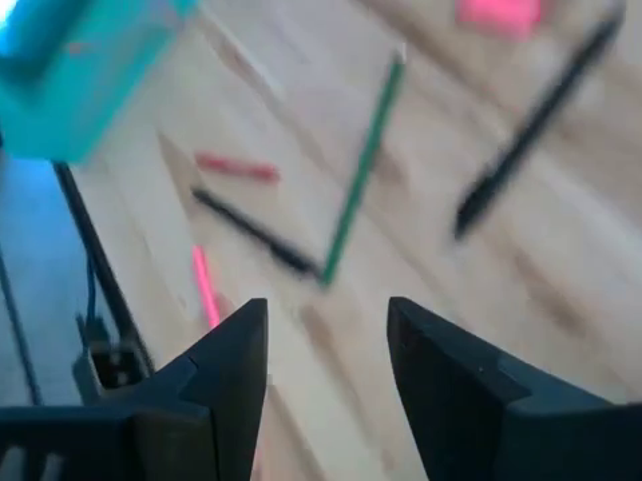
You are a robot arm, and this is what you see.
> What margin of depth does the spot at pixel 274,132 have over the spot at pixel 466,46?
~0.059 m
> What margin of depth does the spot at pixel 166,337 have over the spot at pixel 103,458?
~0.317 m
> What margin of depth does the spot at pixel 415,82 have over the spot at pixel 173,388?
~0.225 m
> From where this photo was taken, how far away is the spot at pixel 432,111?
~0.276 m
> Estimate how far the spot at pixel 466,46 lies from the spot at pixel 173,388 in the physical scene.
~0.278 m
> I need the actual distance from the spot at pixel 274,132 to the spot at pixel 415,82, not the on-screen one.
~0.109 m
